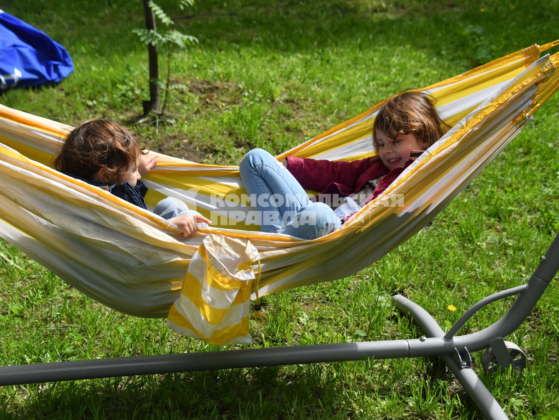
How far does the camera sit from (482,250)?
2.58 metres

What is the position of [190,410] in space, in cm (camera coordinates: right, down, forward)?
(-31, 70, 176)

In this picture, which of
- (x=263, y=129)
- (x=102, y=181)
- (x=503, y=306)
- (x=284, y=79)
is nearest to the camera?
(x=102, y=181)

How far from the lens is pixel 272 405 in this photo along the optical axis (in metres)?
1.78

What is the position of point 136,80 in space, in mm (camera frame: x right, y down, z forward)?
(-1170, -1051, 4067)

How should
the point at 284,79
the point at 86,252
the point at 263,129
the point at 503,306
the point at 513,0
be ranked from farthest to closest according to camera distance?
the point at 513,0 → the point at 284,79 → the point at 263,129 → the point at 503,306 → the point at 86,252

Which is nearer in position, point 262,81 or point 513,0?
point 262,81

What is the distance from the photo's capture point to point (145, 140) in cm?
341

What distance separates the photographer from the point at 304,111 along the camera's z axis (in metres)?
3.83

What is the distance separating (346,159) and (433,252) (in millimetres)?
664

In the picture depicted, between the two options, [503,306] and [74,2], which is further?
[74,2]

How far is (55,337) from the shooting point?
6.72ft

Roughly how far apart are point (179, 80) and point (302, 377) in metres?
2.94

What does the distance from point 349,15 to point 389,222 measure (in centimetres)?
519

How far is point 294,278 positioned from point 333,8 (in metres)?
5.56

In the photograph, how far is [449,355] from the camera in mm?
1898

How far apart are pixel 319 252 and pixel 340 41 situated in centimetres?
411

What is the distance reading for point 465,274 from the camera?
2389 millimetres

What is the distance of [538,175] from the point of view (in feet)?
10.4

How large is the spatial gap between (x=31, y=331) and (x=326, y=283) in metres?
1.30

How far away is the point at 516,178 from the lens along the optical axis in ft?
10.4

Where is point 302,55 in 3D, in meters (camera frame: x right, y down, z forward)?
(0.22, -1.48, 4.80)

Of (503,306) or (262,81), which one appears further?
(262,81)
